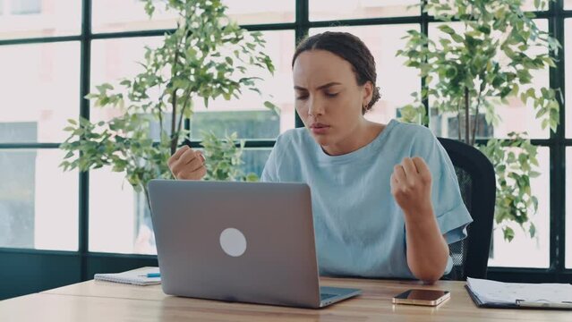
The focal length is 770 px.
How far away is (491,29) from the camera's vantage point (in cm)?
309

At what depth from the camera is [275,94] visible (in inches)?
143

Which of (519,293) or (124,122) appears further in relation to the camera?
(124,122)

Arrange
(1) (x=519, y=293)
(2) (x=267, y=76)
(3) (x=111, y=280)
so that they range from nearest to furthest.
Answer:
(1) (x=519, y=293) → (3) (x=111, y=280) → (2) (x=267, y=76)

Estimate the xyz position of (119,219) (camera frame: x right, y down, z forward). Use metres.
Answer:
(-0.85, 0.30, 3.94)

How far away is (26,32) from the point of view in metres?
4.11

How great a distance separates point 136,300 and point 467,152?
91cm

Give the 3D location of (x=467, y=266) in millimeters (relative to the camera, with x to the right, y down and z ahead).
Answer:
(445, 257, 1880)

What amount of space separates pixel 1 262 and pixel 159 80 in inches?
60.4

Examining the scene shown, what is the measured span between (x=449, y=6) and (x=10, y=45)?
7.81ft

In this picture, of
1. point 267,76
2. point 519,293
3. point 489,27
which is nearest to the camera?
point 519,293

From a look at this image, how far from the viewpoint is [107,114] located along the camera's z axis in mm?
3951

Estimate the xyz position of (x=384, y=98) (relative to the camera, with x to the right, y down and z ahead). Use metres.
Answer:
(0.45, -0.28, 3.48)

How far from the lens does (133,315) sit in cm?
131

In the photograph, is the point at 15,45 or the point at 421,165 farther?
the point at 15,45

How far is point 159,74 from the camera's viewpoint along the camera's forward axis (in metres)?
3.62

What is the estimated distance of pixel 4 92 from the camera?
4.14 meters

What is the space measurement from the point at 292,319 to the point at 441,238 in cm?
53

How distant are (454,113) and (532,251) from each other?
2.37 feet

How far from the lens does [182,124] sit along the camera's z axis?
12.3 ft

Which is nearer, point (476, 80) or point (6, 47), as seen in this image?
point (476, 80)

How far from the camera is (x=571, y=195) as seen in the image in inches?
130

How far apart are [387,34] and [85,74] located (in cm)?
157
